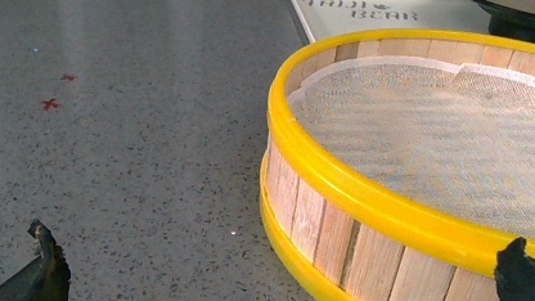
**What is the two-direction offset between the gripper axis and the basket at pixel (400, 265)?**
52 millimeters to the right / 56 millimeters down

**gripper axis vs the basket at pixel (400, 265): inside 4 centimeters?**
no

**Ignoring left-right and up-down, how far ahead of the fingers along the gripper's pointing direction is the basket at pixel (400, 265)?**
63 millimeters

